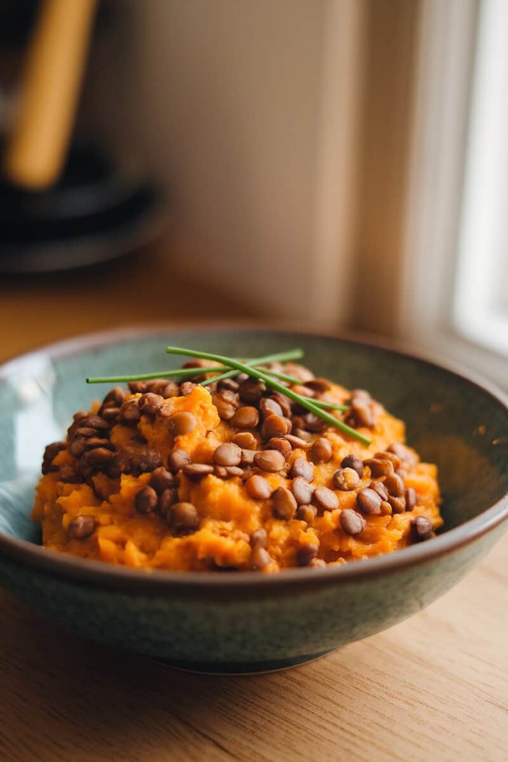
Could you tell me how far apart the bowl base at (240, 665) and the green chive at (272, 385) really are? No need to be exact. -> around 8 cm
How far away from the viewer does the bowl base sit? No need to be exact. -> around 33 cm
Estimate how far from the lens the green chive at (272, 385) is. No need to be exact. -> around 36 cm
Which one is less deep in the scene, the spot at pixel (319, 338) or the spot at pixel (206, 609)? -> the spot at pixel (206, 609)
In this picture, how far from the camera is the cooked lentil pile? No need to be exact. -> around 33 cm
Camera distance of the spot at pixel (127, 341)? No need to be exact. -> around 43 cm
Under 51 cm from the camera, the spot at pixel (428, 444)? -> yes
